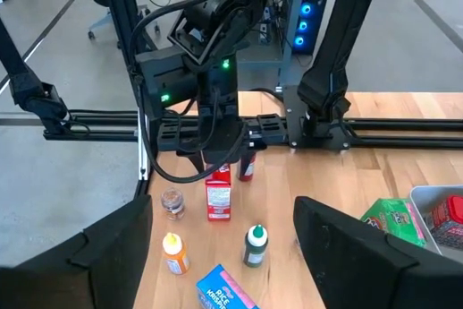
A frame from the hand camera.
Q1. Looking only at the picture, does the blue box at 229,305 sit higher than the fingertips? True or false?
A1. False

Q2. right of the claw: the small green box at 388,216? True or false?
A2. True

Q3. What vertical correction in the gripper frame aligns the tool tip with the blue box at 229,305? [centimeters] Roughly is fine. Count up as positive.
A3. -22

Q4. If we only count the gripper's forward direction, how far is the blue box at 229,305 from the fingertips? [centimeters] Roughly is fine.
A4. 16

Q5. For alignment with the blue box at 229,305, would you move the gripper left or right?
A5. right

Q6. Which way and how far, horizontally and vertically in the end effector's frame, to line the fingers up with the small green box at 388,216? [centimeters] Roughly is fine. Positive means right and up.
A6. [25, -16]

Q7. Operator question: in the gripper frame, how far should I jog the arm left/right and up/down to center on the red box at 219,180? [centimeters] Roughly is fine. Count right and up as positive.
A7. [2, -13]

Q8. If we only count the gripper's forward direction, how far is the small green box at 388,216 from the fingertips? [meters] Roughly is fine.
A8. 0.25

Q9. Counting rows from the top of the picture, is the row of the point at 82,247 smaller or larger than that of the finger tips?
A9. Larger

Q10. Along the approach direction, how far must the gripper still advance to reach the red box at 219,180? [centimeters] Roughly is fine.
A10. 32

